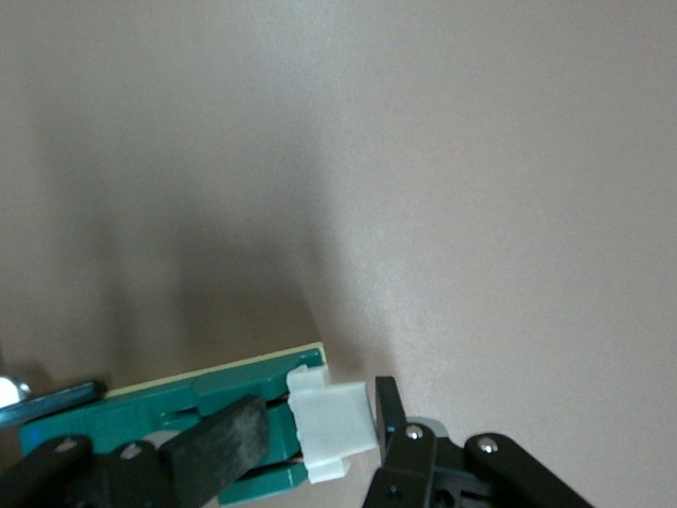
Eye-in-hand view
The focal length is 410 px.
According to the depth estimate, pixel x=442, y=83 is 208 millimeters from the camera.
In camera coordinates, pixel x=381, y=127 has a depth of 204 millimeters.
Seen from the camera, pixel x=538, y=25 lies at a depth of 215 millimeters.
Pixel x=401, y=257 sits 200 millimeters from the camera.
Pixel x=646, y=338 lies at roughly 207 millimeters from the camera.
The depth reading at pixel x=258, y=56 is 202 millimeters.
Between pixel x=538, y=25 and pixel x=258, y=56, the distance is 148 millimeters.
